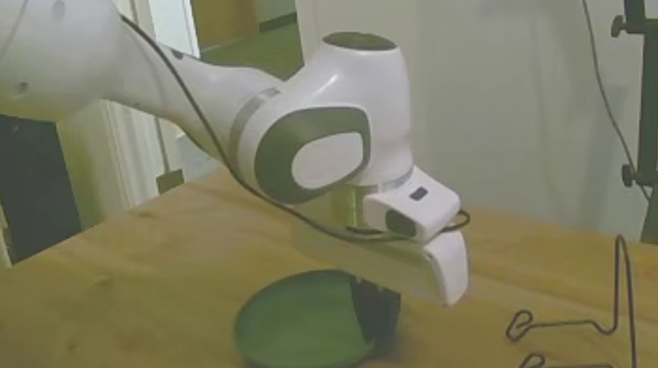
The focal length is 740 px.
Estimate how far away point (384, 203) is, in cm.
67.6
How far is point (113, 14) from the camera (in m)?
0.509
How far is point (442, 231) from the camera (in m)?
0.684
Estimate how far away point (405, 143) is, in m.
0.689
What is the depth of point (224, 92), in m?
0.675
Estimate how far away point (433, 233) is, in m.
0.663
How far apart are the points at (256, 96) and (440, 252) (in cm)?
21.8
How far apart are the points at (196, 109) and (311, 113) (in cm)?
13.0
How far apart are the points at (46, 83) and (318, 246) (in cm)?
38.7
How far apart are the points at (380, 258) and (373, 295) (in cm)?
6.3
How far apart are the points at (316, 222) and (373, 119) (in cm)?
17.3
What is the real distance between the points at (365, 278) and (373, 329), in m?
0.061
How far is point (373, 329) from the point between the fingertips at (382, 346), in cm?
3.1
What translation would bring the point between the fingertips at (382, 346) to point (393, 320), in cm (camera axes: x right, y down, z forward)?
1.1, -3.6, -2.3
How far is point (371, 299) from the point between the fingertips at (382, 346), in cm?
6.7
